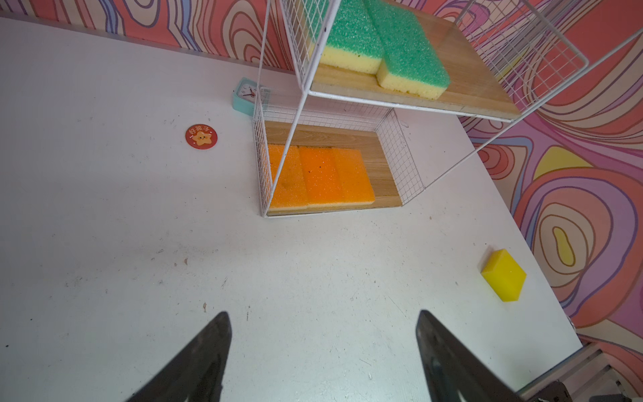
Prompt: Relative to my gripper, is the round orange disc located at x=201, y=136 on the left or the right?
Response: left

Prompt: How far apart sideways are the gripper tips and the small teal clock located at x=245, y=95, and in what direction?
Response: left by 15 cm

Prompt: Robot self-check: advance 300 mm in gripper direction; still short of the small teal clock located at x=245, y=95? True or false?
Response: true

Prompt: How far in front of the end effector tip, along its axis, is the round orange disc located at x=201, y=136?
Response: 34 cm

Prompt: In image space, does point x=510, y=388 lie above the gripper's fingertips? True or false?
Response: false

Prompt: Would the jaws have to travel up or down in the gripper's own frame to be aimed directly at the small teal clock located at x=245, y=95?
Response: up

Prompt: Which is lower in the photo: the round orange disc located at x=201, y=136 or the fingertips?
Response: the fingertips

